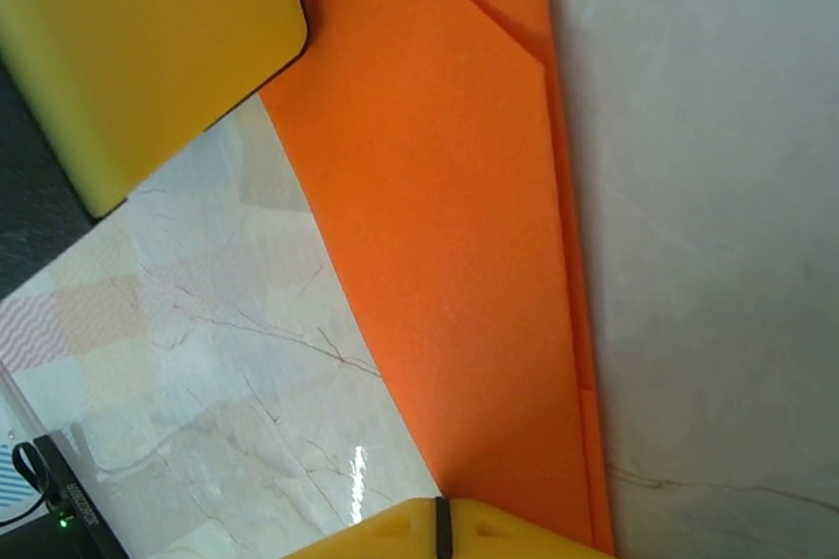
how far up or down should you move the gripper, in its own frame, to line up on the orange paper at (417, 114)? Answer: 0.065m up
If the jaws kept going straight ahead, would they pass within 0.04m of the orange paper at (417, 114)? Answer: no
